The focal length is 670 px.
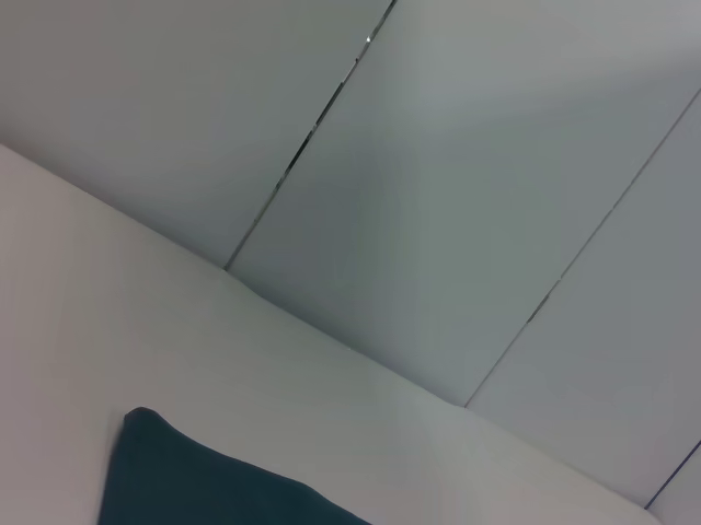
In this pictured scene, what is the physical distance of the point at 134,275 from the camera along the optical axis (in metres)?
0.662

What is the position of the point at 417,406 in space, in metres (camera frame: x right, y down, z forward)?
(0.093, 0.175, 0.836)

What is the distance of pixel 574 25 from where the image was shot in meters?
0.812

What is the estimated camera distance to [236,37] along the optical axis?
0.758m

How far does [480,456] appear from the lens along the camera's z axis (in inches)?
31.77

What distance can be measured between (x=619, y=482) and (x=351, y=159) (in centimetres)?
66.5

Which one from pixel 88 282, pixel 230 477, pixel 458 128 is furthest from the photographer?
pixel 458 128

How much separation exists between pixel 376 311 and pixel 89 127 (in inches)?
16.44

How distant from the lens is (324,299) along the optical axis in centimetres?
87.6

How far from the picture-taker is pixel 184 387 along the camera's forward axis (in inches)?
20.55

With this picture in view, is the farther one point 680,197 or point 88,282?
point 680,197

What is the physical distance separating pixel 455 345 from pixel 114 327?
51.3 cm

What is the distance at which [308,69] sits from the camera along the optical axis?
2.569 ft

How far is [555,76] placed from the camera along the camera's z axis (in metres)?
0.829

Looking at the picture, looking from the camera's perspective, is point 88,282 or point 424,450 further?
point 424,450

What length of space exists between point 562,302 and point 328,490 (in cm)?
53.7

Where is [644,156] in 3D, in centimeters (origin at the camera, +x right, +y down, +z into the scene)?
(39.5, -14.5, 88.5)

